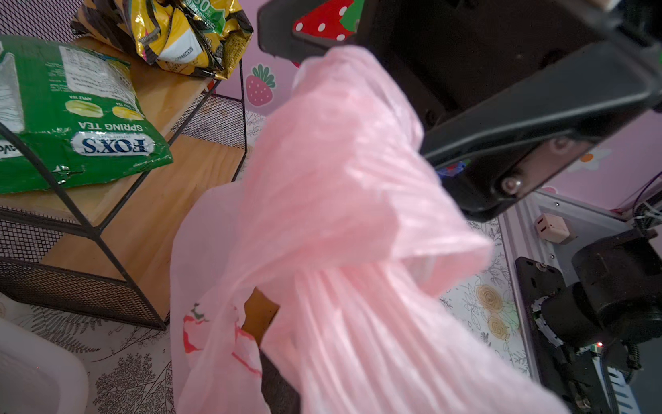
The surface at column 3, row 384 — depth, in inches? 8.0 inches from the camera.
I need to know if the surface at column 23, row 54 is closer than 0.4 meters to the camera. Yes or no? Yes
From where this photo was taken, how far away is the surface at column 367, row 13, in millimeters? The depth is 132 millimeters.
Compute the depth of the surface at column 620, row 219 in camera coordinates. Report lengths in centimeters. I'd estimate 57.6 centimeters.
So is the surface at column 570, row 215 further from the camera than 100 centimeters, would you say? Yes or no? No
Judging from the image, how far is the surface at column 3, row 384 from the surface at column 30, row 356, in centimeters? Just about 10.6 centimeters.
